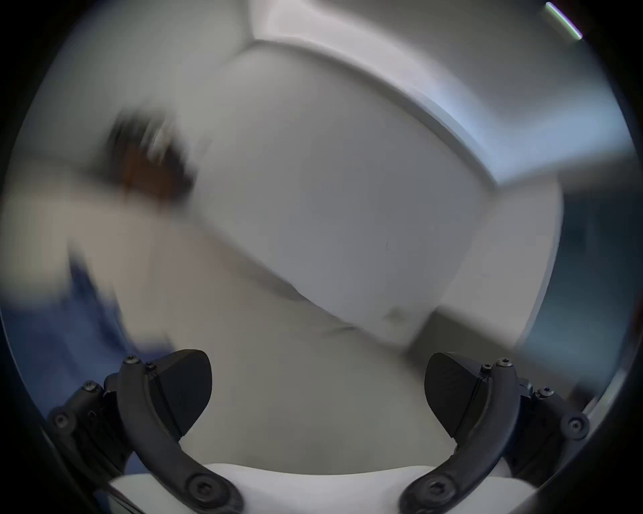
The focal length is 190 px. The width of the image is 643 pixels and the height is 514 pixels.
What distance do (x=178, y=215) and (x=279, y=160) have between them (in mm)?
1033

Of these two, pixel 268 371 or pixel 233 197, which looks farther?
pixel 233 197

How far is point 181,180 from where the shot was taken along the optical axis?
1146 millimetres

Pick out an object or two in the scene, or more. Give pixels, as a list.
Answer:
- shirt (52,333)

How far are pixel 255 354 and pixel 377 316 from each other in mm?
1100

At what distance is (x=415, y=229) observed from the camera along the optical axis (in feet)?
4.45

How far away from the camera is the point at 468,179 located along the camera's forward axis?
133.2 cm

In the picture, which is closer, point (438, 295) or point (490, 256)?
point (490, 256)

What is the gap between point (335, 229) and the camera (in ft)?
4.49

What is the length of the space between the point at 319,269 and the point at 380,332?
2.293 feet

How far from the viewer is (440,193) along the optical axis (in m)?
1.34

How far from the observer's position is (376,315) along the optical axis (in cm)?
138.7

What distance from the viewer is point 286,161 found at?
1347 mm

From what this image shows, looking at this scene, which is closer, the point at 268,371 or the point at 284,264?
the point at 268,371

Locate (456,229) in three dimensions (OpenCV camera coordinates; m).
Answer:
(1.145, -0.245, 1.350)

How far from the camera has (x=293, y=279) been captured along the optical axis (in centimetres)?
139.0

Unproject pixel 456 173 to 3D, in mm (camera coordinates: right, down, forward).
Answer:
(1222, -767, 1333)

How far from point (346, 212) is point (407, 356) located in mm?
1138
